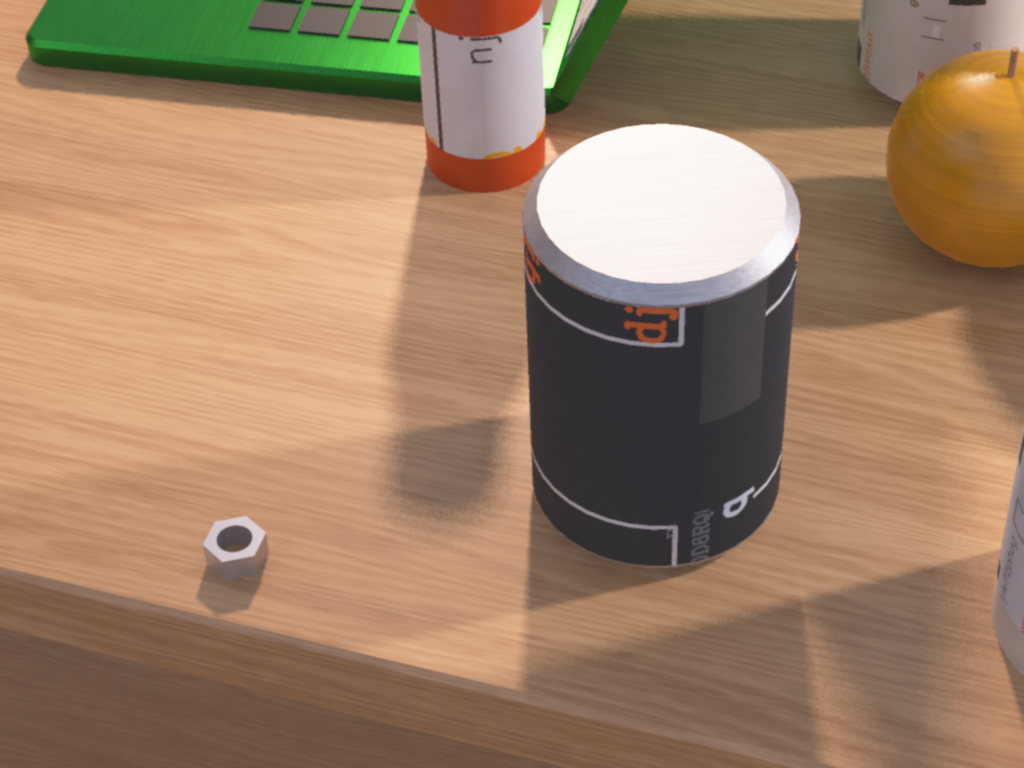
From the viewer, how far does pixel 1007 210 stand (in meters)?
0.678

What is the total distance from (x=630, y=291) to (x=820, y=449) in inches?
5.20

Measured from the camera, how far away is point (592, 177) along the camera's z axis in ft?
1.922

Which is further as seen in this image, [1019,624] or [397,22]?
[397,22]

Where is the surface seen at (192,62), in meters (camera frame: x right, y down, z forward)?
(-0.117, -0.118, 0.800)

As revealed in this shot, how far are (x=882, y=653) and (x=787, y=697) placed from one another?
0.103ft

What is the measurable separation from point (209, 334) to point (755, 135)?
20.9 cm

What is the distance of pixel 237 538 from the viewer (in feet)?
2.102

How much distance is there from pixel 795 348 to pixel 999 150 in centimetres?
8.8

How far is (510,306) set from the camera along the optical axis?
71.4 centimetres

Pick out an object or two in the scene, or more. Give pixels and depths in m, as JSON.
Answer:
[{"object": "nut", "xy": [231, 537], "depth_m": 0.640}]

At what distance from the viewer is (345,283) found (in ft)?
2.376

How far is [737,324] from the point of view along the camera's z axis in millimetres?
566

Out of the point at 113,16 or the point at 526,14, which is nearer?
the point at 526,14

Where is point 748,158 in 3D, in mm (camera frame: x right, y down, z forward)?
(64, -61, 590)

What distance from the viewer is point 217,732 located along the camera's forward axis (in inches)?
56.20

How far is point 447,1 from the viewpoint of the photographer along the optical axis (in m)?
0.704

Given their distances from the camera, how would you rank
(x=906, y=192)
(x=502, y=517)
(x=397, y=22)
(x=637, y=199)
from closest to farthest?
(x=637, y=199)
(x=502, y=517)
(x=906, y=192)
(x=397, y=22)
